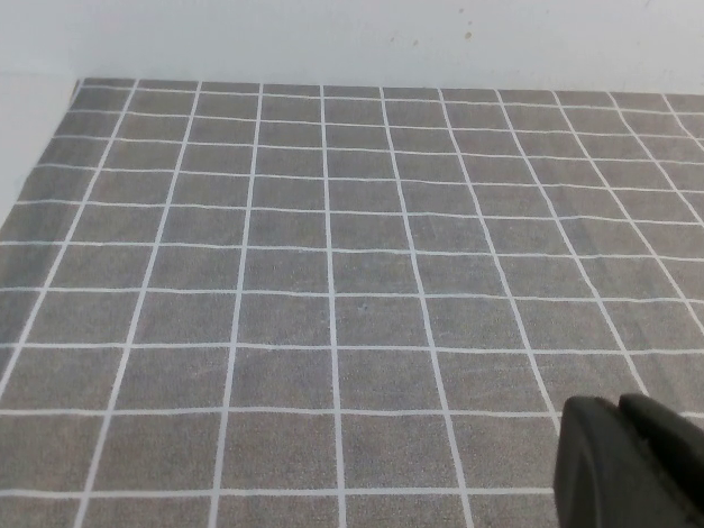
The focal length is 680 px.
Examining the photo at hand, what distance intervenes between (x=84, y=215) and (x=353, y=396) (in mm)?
210

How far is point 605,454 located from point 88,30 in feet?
1.825

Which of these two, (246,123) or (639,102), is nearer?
(246,123)

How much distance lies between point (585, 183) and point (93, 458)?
1.236 ft

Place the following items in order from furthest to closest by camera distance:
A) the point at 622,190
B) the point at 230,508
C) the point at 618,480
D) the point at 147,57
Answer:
the point at 147,57
the point at 622,190
the point at 230,508
the point at 618,480

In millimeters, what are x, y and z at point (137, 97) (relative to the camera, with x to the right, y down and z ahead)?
(-171, -133, 545)

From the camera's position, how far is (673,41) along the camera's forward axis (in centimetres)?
60.4

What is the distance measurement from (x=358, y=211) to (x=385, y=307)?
0.095 m

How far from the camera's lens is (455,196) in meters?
0.467

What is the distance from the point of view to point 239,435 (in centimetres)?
29.0

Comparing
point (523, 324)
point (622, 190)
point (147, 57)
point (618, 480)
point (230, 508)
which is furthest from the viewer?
point (147, 57)

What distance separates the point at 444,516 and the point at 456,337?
10.4 cm

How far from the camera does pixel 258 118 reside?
0.536 meters

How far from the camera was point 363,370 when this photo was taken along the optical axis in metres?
0.326

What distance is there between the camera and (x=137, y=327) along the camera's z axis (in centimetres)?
33.7

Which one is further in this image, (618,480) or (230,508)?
(230,508)

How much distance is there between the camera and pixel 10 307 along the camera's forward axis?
0.342m

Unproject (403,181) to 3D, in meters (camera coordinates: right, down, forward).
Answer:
(0.036, -0.058, 0.477)

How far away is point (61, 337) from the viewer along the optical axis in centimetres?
32.9

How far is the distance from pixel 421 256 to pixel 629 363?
0.418 ft

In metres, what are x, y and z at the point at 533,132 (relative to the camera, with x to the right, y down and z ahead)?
(0.147, -0.107, 0.555)

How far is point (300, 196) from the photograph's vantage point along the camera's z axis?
17.73 inches

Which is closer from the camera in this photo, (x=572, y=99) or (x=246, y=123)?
(x=246, y=123)
